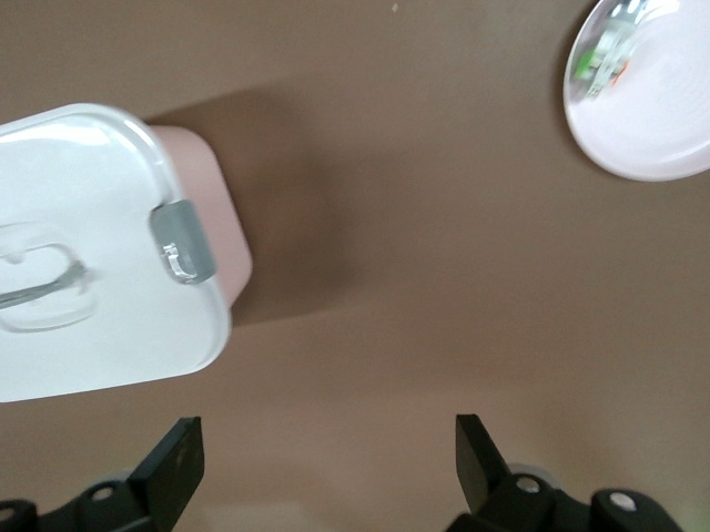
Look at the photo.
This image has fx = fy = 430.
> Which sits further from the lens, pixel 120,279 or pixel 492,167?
Pixel 492,167
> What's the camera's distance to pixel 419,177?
~44.5 centimeters
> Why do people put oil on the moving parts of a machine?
Oil reduces friction, so the parts move smoothly and wear out more slowly.
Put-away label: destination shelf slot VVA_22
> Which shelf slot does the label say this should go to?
Shelf slot VVA_22
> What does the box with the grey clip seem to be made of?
Probably plastic
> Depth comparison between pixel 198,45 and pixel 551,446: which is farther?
Pixel 551,446
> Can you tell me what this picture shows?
A lidded pink container with a grey clip and a pale round plate holding a small item with green and orange parts sit on a brown surface, with black gripper fingers at the bottom edge.
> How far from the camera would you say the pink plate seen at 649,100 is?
~38.7 centimeters
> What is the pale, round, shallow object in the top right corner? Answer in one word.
Plate
